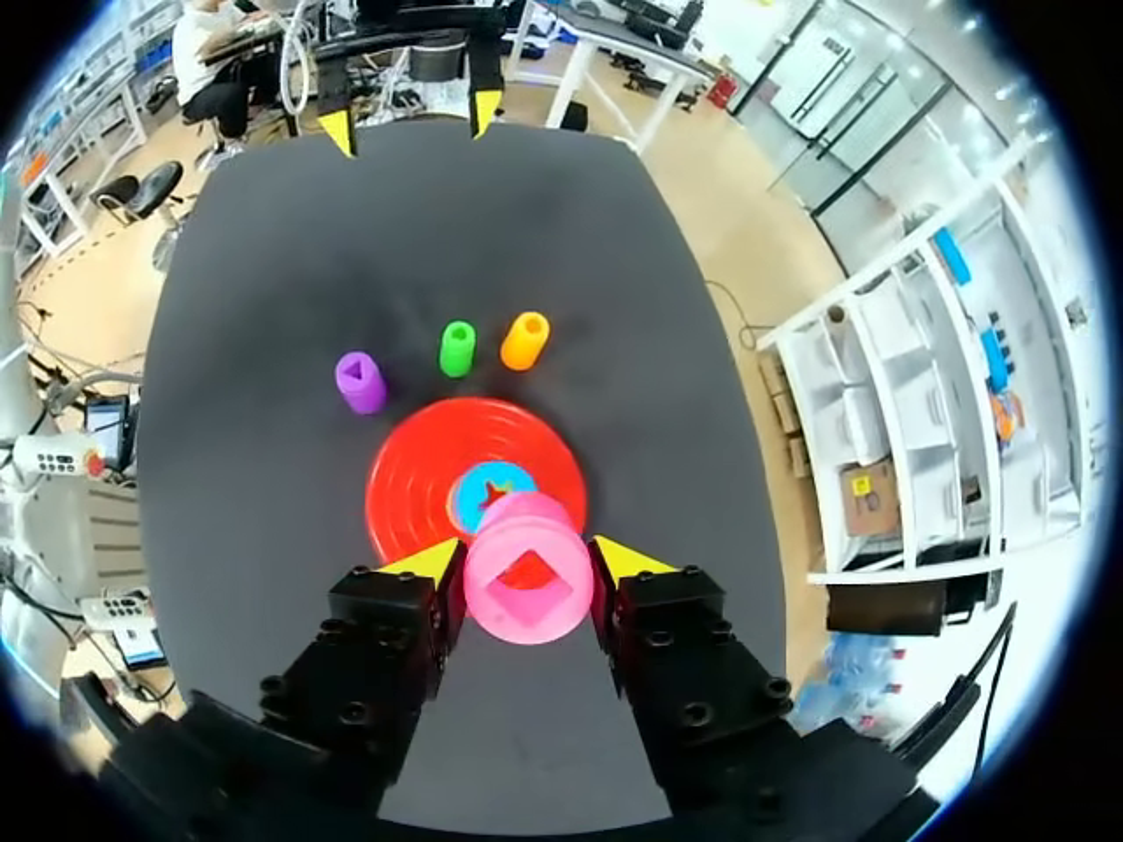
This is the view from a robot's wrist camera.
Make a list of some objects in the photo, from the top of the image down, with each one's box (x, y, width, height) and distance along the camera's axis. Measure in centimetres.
- orange cylinder: [500, 312, 49, 60]; 28.1 cm
- green cylinder: [439, 321, 37, 58]; 26.5 cm
- white shelf: [777, 321, 81, 249]; 127.6 cm
- purple cylinder: [335, 351, 51, 63]; 23.7 cm
- cardboard box: [760, 353, 30, 43]; 139.5 cm
- cardboard box: [772, 395, 28, 40]; 135.3 cm
- red round plate: [365, 398, 221, 165]; 25.7 cm
- cardboard box: [788, 437, 23, 42]; 130.0 cm

